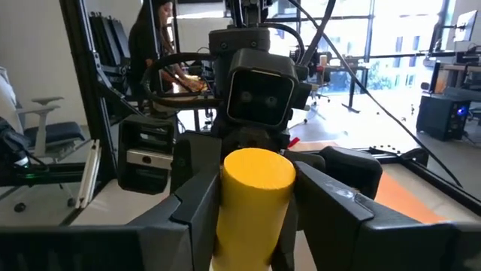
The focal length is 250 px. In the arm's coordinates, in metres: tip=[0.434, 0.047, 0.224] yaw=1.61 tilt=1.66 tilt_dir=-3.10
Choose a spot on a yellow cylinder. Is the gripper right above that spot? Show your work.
Yellow cylinder: at (258, 172)
Spot straight below the gripper: (262, 174)
Error right in the image ≈ -0.003 m
Error up in the image ≈ -0.018 m
Image right, in the arm's axes = (cos(yaw), sin(yaw)) = (cos(1.61), sin(1.61)) = (-0.039, 0.999)
Image up, in the arm's axes = (-sin(yaw), cos(yaw)) = (-0.999, -0.039)
Move = error right * image right + error up * image up = -0.003 * (-0.039, 0.999) + (-0.018) * (-0.999, -0.039) = (0.018, -0.002) m
Goal = tip + move = (0.434, 0.047) + (0.018, -0.002) = (0.452, 0.045) m
Length of the move = sqrt(0.018^2 + (-0.002)^2) = 0.018 m
Lined up (within 0.02 m)? 0.018 < 0.02, so yes
